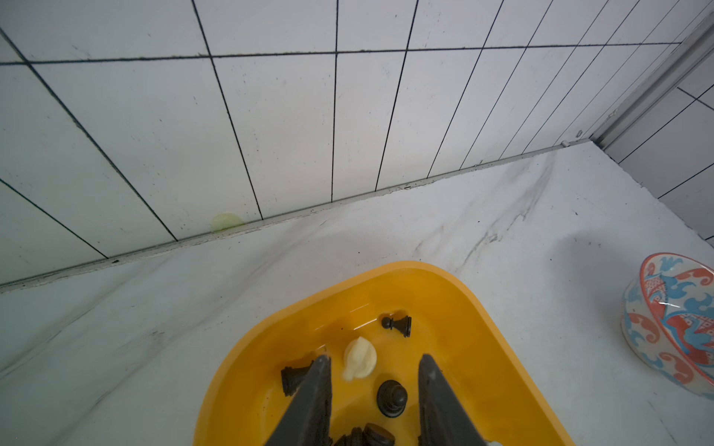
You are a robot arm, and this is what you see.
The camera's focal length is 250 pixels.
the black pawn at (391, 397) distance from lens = 0.170 metres
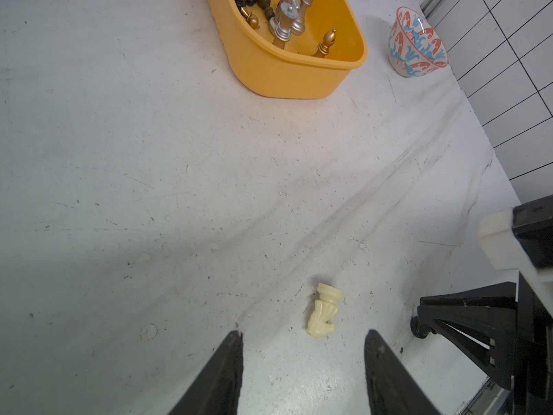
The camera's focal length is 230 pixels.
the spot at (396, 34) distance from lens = 0.366 metres
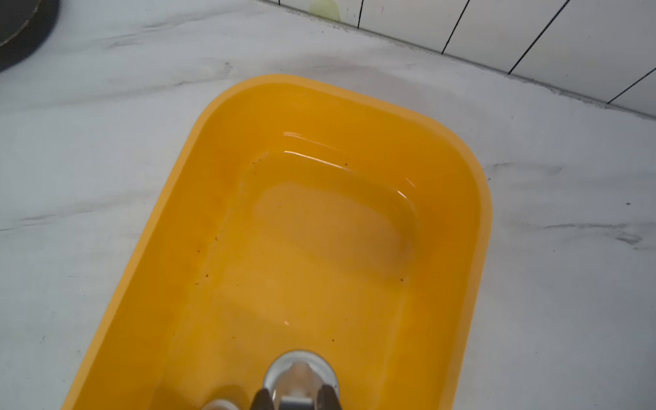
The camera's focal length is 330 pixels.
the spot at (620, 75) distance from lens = 0.264 metres
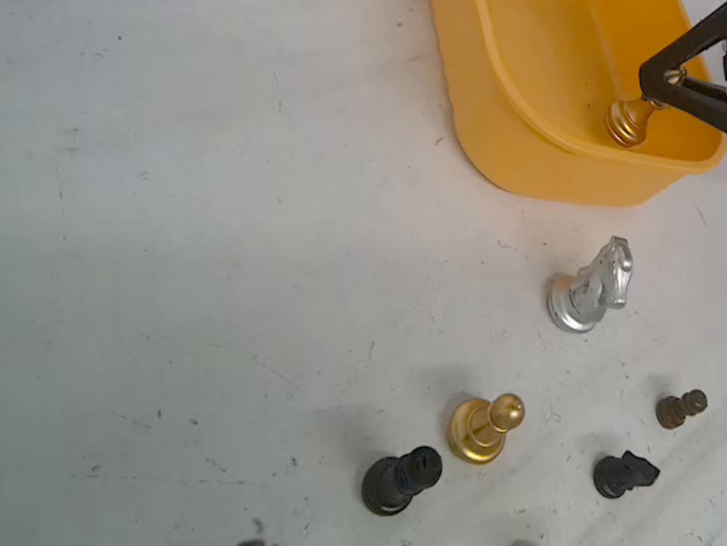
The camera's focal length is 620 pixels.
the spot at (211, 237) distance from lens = 0.272 metres
